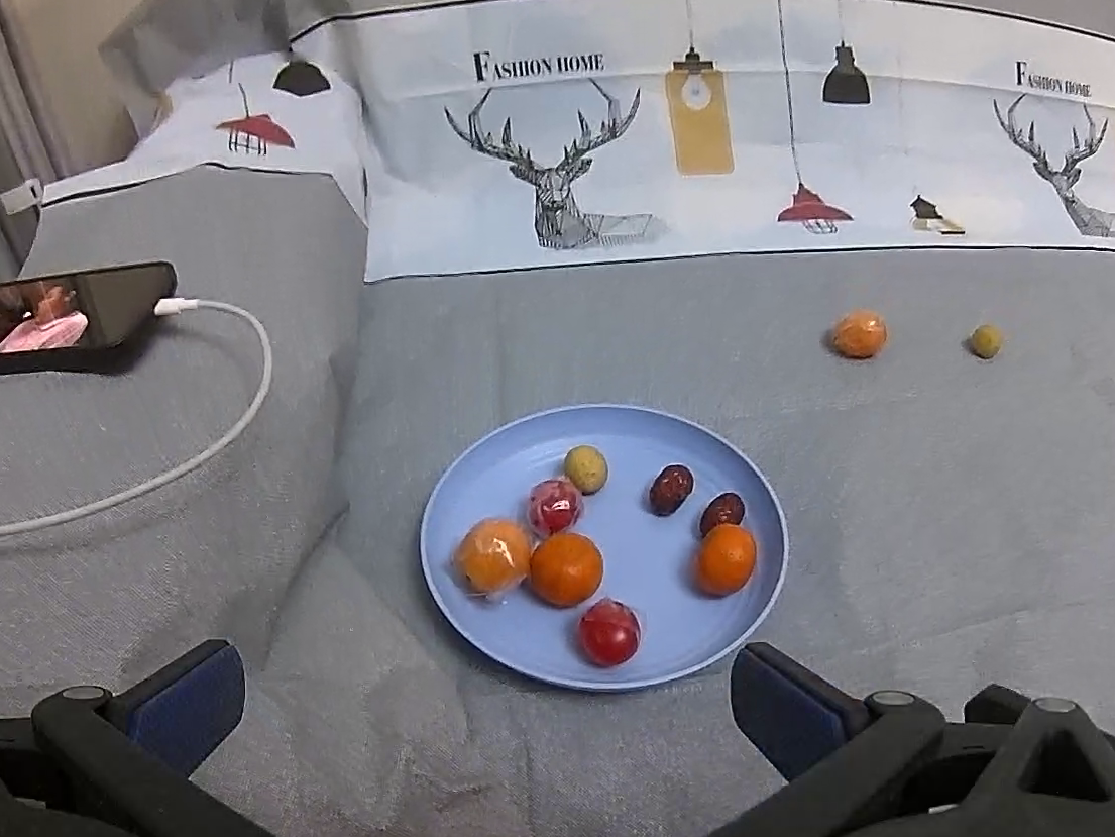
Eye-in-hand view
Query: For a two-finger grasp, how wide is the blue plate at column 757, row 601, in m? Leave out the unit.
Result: 0.199
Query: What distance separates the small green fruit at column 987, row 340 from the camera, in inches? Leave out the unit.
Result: 19.4
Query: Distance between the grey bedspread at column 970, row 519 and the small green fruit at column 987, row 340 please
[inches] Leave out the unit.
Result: 7.4
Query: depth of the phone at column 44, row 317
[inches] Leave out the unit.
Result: 13.3
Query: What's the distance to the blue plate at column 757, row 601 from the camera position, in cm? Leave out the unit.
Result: 36.7
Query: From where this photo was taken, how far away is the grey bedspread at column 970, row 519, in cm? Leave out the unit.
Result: 39.7
